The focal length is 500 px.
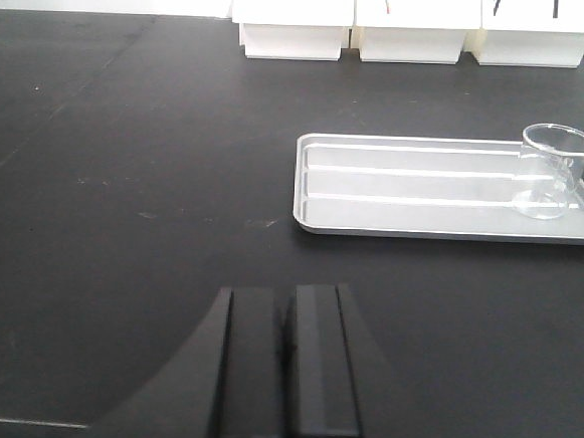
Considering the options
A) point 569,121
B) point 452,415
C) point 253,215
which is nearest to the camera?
point 452,415

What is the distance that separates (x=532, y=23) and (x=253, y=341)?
0.652 meters

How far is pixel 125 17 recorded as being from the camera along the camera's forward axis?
33.42 inches

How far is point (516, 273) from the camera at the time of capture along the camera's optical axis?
0.338 m

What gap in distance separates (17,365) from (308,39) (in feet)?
1.695

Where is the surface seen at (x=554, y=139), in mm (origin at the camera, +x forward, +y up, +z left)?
(385, 62, -201)

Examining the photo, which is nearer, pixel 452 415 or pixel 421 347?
pixel 452 415

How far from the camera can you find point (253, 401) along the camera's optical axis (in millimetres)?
84

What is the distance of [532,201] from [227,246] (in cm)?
24.6

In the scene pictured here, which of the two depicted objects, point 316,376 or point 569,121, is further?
point 569,121

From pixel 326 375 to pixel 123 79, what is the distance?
0.595m

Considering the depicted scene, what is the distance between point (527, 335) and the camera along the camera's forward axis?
298mm

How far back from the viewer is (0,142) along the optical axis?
46.9 cm

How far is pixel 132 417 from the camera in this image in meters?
0.071

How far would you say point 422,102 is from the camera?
0.563 metres

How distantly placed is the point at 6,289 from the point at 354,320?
290mm

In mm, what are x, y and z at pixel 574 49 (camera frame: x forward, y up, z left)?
(643, 220, -365)

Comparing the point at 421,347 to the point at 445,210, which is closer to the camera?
the point at 421,347

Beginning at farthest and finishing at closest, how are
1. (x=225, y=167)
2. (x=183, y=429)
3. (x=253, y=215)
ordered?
1. (x=225, y=167)
2. (x=253, y=215)
3. (x=183, y=429)

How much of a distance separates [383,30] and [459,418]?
0.510m

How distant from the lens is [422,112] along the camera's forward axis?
1.780ft

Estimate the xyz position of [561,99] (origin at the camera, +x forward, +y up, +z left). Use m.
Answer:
(0.578, 0.138, -0.311)

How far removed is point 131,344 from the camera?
11.25 inches
